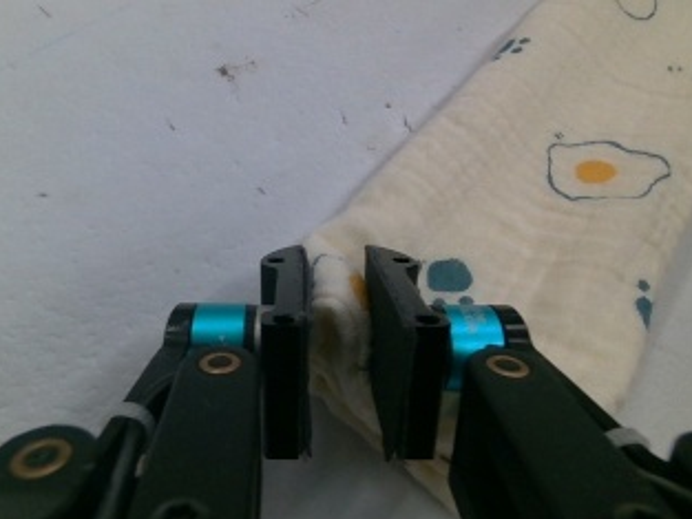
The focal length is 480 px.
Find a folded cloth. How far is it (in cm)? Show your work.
Position in the image: (525, 208)
Opposite edges: (397, 153), (667, 268)
Size in pixels = √((667 − 397)² + (268 − 153)²) = 293 px
Real size ≈ 8.1 cm
Depth = focal length × real size / size in pixels = 480 × 8.1 / 293 = 13.3 cm
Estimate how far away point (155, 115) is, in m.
0.136
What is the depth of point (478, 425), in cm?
6.6
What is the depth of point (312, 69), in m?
0.155
